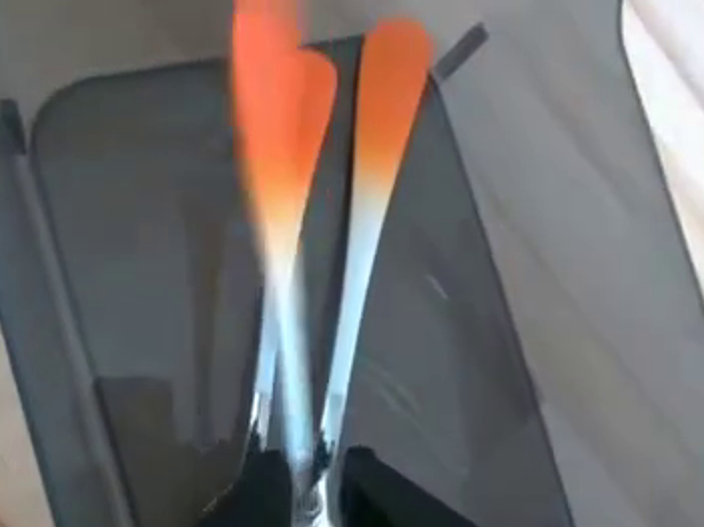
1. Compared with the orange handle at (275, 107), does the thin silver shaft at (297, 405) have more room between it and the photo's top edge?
yes
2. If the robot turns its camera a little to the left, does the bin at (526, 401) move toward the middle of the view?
no
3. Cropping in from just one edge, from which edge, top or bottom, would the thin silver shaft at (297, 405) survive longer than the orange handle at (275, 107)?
top
